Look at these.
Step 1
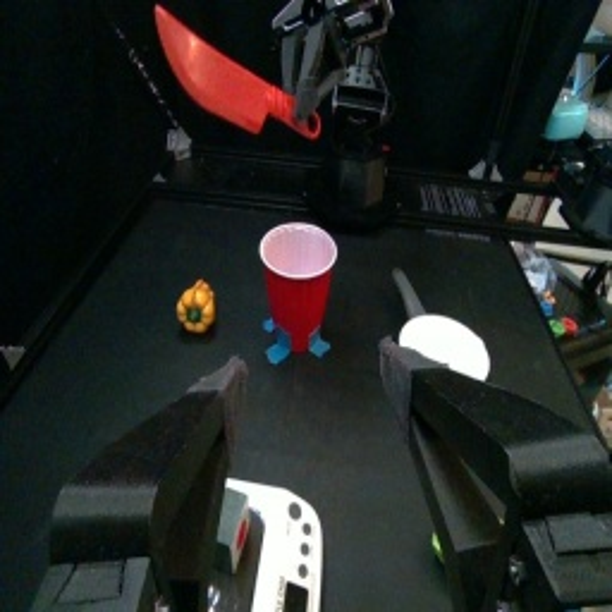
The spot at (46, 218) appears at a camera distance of 22.7 inches.
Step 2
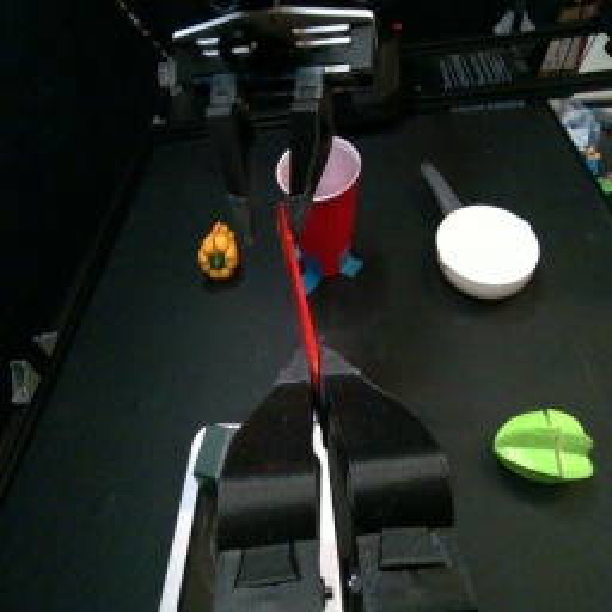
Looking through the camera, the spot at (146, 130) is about 31.2 inches away.
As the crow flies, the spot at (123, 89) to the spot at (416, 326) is 25.9 inches.
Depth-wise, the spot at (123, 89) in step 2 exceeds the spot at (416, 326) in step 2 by 10.0 inches.
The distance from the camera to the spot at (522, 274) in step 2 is 17.8 inches.
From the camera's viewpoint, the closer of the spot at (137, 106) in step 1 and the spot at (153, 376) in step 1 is the spot at (153, 376) in step 1.
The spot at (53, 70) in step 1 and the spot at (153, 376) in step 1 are 15.6 inches apart.
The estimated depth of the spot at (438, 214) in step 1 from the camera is 32.3 inches.
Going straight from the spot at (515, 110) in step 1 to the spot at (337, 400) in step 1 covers 30.3 inches.
